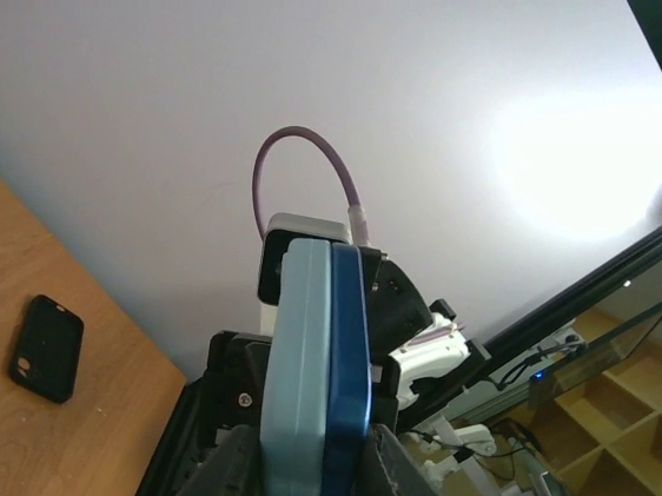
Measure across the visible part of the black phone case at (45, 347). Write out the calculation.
Real span ≈ 7.8 cm
Opposite edges: (17, 338), (78, 358)
Apparent span = √((78 - 17)² + (358 - 338)²) = 64 px
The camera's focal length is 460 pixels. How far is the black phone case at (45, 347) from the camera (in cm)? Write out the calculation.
Depth = focal length × real span / apparent span = 460 × 7.8 / 64 = 56.1 cm
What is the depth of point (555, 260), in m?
0.818
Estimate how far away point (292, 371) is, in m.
0.090
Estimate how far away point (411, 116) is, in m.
0.747
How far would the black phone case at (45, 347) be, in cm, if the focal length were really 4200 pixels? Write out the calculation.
Depth = focal length × real span / apparent span = 4200 × 7.8 / 64 = 511.9 cm
